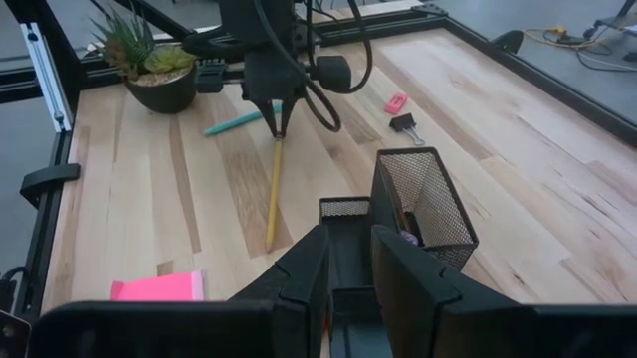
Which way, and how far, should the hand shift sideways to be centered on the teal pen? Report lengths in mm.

Left 141 millimeters.

